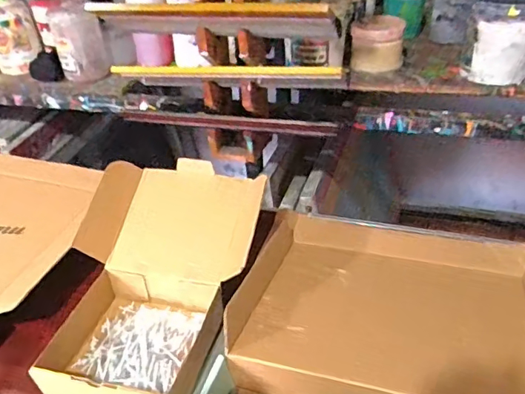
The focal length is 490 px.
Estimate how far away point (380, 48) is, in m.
0.88
